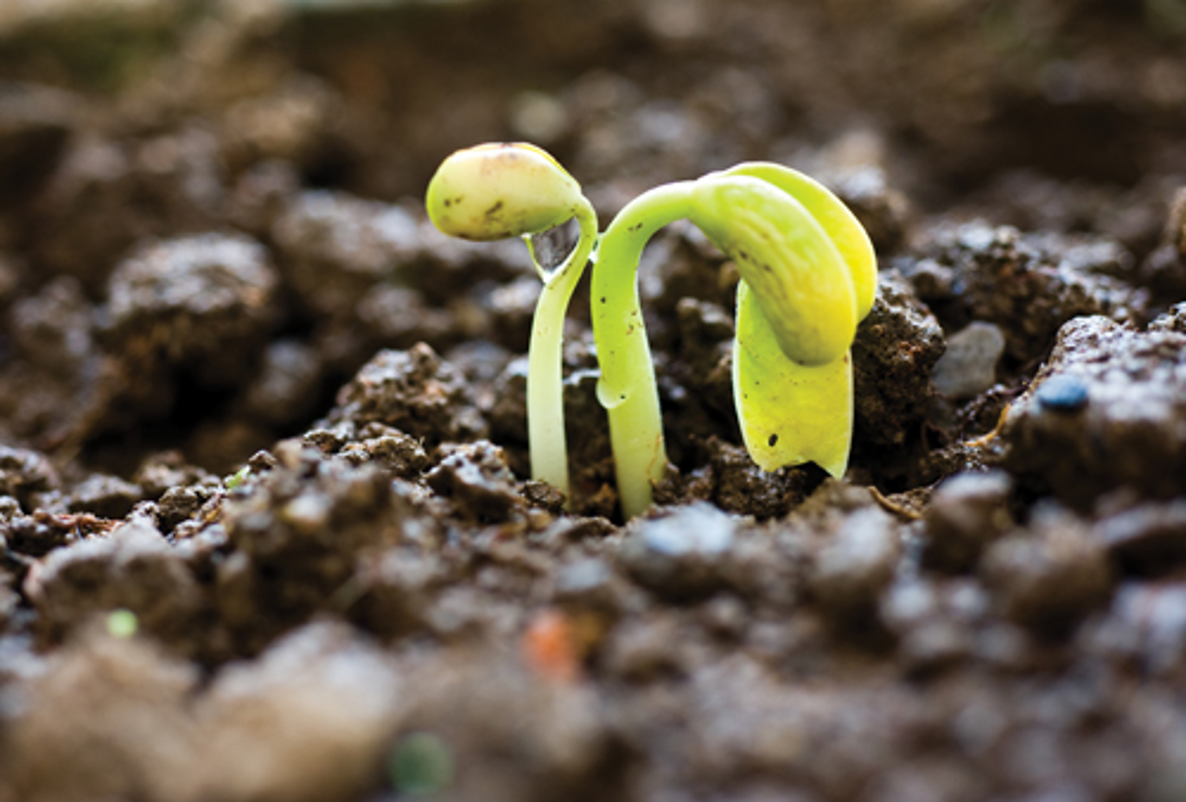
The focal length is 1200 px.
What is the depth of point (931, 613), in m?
0.106
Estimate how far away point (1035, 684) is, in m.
0.101
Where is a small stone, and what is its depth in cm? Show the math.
Position in the image: (1049, 573)
Edge pixels: (985, 577), (1108, 568)
Size in the image = √((1108 - 985)² + (577 - 568)²) = 123 px
True size ≈ 1.1 cm
Depth = focal length × true size / size in the image = 1200 × 1.1 / 123 = 10.7 cm
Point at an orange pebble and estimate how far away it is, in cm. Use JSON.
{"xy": [553, 646], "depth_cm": 10.7}
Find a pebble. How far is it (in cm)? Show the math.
Position in the image: (681, 551)
Edge pixels: (629, 570), (736, 527)
Size in the image = √((736 - 629)² + (570 - 527)²) = 115 px
True size ≈ 1.1 cm
Depth = focal length × true size / size in the image = 1200 × 1.1 / 115 = 11.5 cm
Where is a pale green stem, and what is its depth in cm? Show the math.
Position in the image: (632, 345)
Edge pixels: (627, 518), (636, 198)
Size in the image = √((636 - 627)² + (518 - 198)²) = 320 px
True size ≈ 3.8 cm
Depth = focal length × true size / size in the image = 1200 × 3.8 / 320 = 14.2 cm
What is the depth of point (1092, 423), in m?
0.117
